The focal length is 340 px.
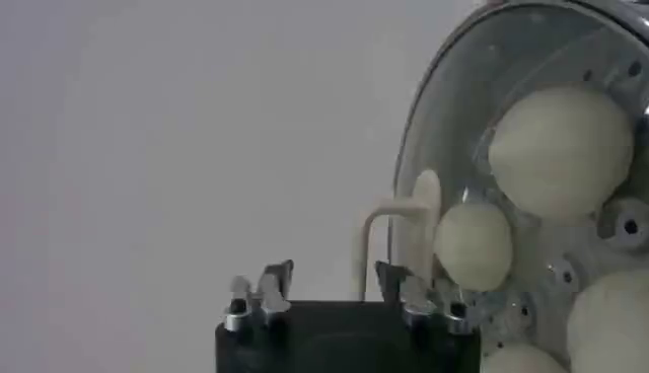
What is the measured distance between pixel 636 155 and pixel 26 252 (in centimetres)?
69.7

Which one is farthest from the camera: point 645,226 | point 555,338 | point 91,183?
point 91,183

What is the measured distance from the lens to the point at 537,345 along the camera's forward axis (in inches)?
8.98

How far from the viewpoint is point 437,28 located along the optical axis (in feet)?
1.51

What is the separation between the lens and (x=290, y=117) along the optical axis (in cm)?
47.7

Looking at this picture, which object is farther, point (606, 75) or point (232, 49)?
point (232, 49)

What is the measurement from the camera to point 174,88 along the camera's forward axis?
1.496 ft

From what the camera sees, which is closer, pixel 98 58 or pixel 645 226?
pixel 645 226

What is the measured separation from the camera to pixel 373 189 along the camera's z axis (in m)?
0.50

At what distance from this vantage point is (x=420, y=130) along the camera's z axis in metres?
0.29

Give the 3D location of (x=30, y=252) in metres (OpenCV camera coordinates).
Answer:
(-0.437, 0.099, 0.499)

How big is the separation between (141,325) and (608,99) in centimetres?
62.9

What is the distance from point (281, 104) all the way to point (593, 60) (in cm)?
35.6

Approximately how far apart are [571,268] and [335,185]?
1.080ft

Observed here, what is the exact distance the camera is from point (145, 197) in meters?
0.49

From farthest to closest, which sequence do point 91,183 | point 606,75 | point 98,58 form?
point 91,183 > point 98,58 > point 606,75

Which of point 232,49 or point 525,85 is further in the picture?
point 232,49

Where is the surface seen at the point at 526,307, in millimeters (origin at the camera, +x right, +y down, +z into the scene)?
(148, 87, 241)

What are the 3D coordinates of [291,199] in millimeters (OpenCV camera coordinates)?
(-46, 18, 502)

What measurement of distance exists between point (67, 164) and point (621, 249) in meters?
0.60

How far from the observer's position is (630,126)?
174 millimetres

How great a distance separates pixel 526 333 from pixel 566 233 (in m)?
0.08

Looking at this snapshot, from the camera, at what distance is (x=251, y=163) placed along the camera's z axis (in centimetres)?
48.8
